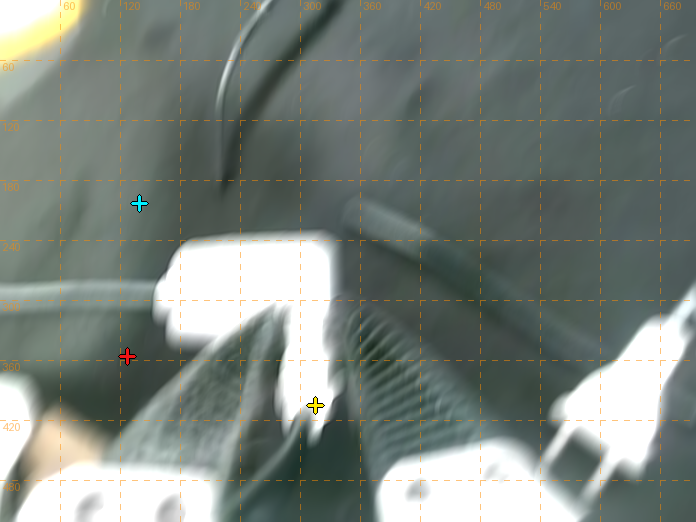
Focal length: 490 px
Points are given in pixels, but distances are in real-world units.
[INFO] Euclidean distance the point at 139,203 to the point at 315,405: 11 cm
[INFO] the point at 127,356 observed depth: 18 cm
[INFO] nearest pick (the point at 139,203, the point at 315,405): the point at 315,405
